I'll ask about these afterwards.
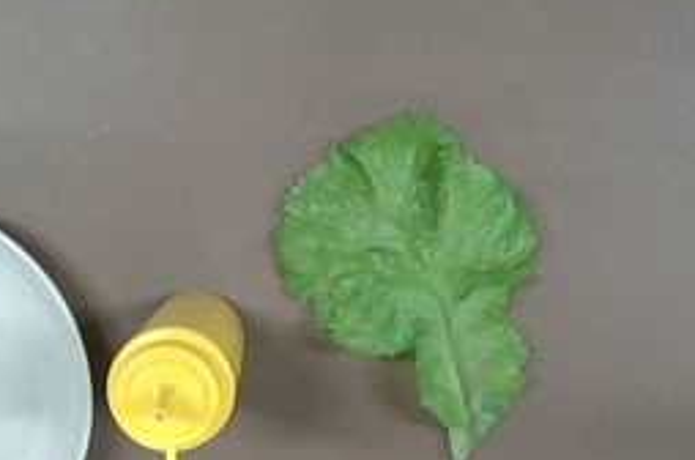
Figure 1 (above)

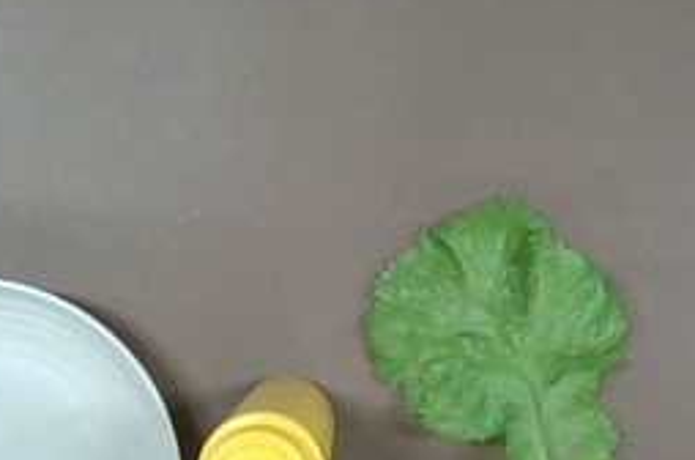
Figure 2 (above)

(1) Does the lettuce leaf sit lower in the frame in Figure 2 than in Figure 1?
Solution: yes
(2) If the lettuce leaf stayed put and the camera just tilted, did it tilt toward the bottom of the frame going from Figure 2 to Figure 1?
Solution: yes
